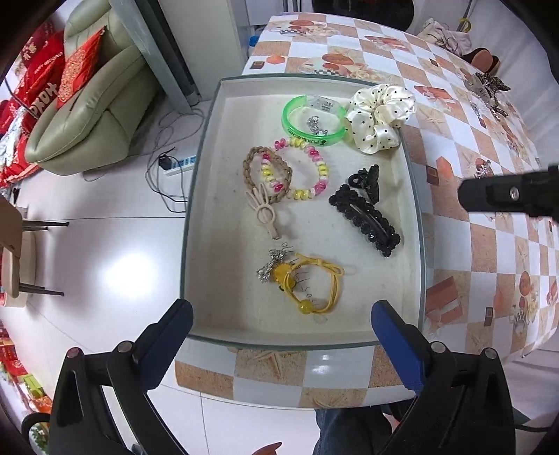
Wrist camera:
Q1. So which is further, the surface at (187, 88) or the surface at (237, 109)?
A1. The surface at (187, 88).

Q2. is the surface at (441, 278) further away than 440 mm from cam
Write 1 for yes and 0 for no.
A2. 0

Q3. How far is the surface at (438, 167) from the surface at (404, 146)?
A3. 82 mm.

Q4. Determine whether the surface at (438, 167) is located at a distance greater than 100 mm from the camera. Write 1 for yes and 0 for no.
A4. 1

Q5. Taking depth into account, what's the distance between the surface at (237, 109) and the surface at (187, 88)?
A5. 891 mm.

